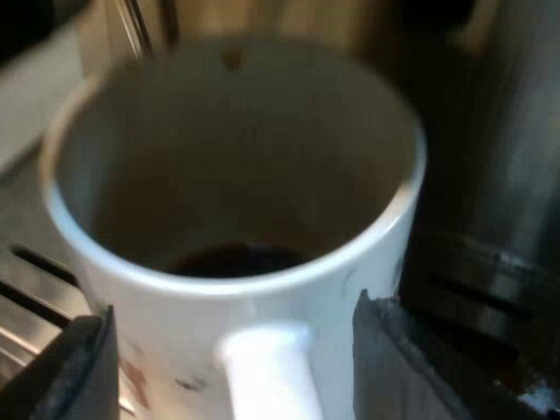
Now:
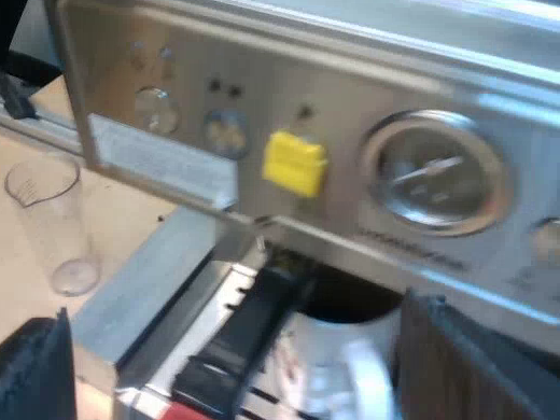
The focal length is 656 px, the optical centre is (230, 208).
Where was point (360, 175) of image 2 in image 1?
out of view
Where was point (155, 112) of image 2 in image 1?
out of view
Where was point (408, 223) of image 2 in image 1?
out of view
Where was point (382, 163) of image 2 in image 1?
out of view
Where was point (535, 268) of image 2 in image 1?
out of view
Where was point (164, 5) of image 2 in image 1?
out of view
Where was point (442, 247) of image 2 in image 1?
out of view
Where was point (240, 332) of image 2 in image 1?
out of view
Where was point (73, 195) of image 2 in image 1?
out of view
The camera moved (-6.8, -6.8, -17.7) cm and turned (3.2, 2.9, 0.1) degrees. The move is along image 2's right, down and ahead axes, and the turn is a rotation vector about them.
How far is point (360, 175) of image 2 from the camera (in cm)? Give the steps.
In image 1: out of view, so can't triangulate
Estimated depth ≈ 22.5 cm
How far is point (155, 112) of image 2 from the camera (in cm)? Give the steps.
In image 1: out of view, so can't triangulate
Estimated depth ≈ 25.6 cm
